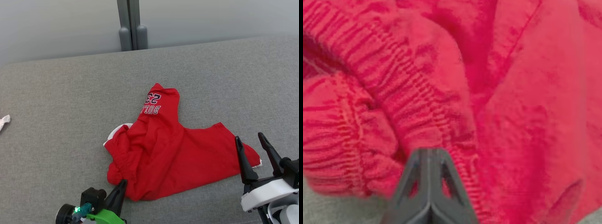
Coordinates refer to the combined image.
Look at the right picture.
> Depth estimate for the elastic waistband seen at [368, 55], please.
It's 10.9 cm away.
> How far is the point at [507, 111] beyond the point at [342, 153] as seen from the camera?
Something like 3.5 cm.
> In terms of depth, which comes first from the camera: the point at [510, 30] or the point at [498, 121]?
The point at [498, 121] is closer.
